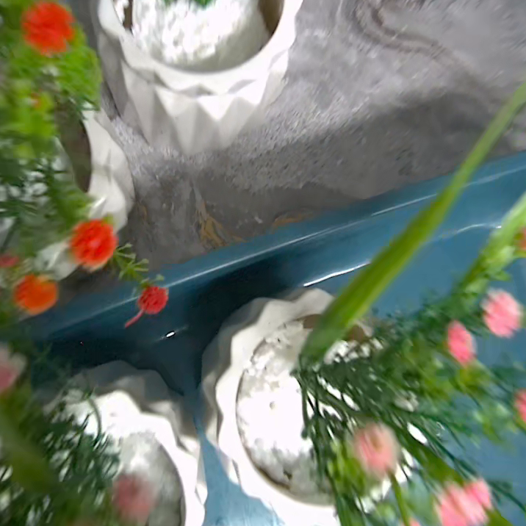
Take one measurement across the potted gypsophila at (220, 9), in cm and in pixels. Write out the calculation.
Actual span: about 7.9 cm
Edges: (94, 12), (298, 8)
Apparent span = sqrt((298 - 94)^2 + (12 - 8)^2) = 204 px
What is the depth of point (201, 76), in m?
0.19
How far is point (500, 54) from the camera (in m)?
0.30
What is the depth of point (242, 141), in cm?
27.2
